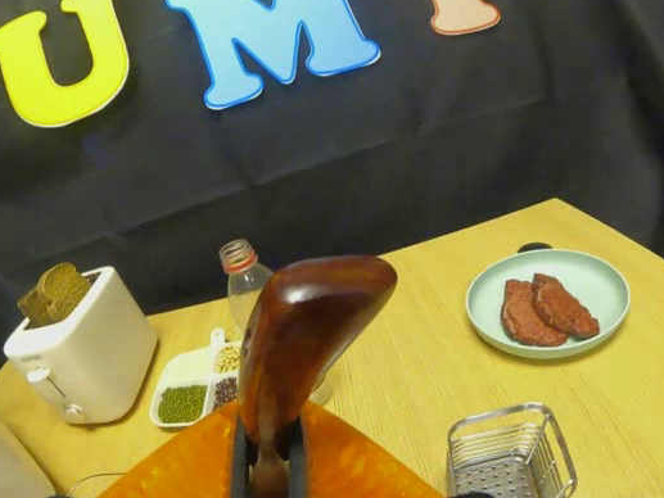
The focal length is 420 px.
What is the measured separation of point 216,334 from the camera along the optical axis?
23.21 inches

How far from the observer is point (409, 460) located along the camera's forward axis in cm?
33.1

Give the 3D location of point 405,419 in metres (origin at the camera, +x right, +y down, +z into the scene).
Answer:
(0.079, 0.193, 0.381)

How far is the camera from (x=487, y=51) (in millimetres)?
694

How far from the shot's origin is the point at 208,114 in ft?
2.278

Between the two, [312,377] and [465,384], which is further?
[465,384]

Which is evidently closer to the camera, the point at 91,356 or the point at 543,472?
the point at 543,472

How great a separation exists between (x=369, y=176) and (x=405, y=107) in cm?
16.6

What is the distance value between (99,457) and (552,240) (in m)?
0.720

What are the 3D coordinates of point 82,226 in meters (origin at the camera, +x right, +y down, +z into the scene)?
(-0.507, -0.048, 0.736)

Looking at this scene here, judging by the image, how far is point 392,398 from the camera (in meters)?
0.414

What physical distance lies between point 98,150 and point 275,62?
393mm

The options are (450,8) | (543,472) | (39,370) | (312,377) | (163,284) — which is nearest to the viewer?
(312,377)

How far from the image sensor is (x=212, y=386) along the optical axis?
0.476 m

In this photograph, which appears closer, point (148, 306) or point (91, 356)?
point (91, 356)

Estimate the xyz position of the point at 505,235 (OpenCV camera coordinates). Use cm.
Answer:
(29.3, -2.2, 65.1)

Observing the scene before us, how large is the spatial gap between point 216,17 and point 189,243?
0.506m

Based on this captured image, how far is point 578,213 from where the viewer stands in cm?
62.9

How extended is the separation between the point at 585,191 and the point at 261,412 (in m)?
0.904

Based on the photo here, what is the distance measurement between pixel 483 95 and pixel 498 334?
1.772ft

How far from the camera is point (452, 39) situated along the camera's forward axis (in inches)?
26.84

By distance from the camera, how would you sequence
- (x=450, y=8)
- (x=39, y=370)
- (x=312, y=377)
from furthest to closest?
(x=450, y=8)
(x=39, y=370)
(x=312, y=377)

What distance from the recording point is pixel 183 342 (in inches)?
23.86
